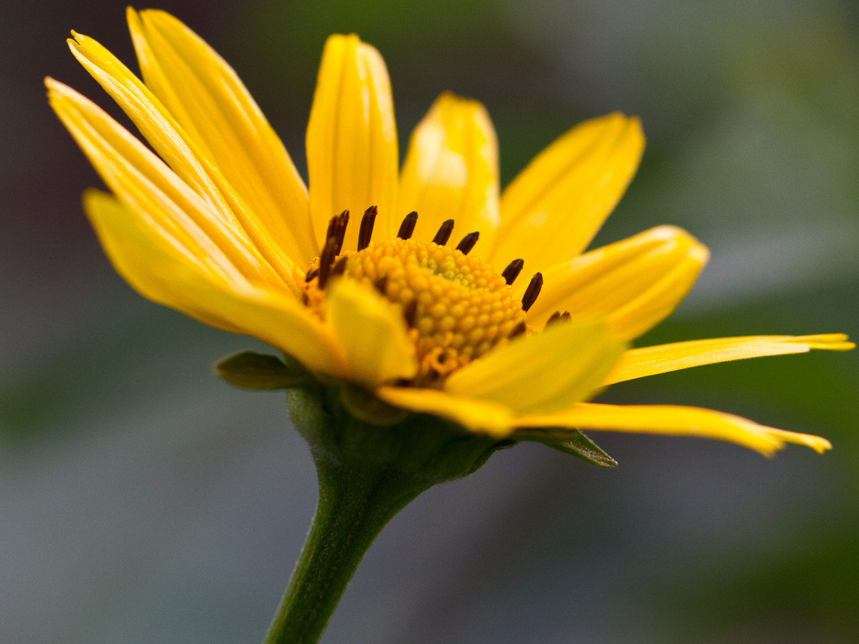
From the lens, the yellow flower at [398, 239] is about 4 inches away.
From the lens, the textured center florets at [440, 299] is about 4 inches away.
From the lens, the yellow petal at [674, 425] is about 3 inches away.
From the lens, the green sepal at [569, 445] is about 4 inches away.
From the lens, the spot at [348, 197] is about 5 inches away.
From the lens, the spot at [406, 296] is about 4 inches away.
